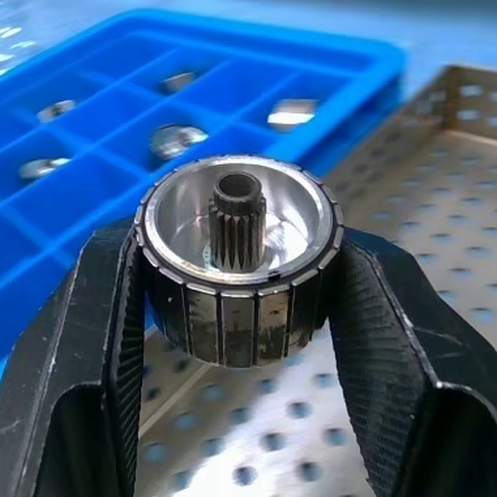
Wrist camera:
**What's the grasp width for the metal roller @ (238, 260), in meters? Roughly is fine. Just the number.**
0.03

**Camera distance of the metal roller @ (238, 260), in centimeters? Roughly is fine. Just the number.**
8

